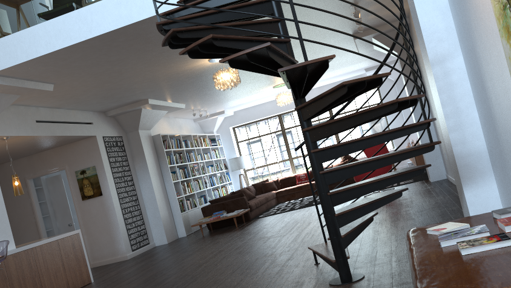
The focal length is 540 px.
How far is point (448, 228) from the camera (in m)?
3.111
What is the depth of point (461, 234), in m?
2.785
